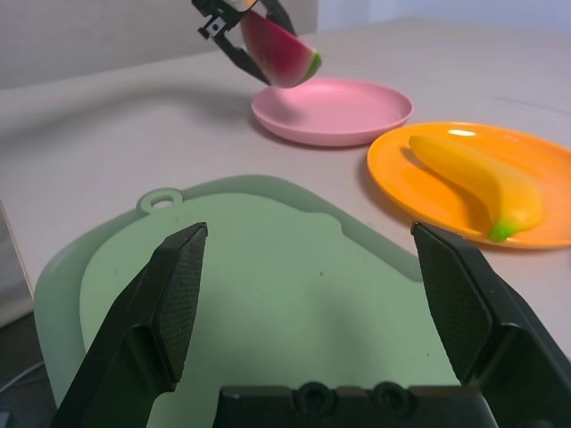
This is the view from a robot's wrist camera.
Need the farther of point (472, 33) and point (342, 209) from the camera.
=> point (472, 33)
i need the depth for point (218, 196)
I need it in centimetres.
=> ~29.8 cm
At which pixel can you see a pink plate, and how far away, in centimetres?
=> (335, 111), 44.6 cm
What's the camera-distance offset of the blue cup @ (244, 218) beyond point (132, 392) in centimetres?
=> not in frame
